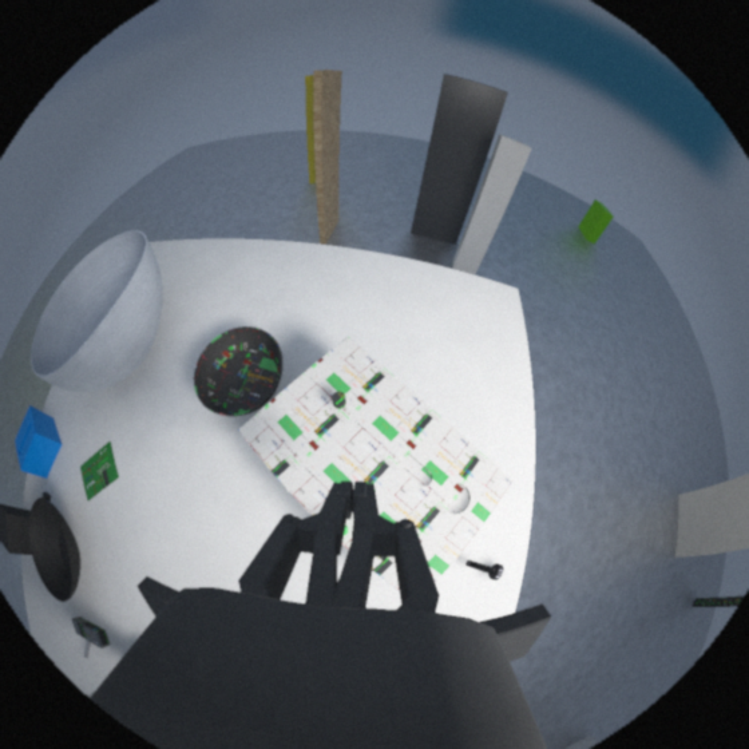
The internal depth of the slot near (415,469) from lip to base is 0.3 cm.
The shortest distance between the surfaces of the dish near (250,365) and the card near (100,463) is 17.1 cm.
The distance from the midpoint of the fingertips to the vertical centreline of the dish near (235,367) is 17.1 cm.
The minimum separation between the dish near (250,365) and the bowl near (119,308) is 8.1 cm.
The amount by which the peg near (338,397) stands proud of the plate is 1.1 cm.
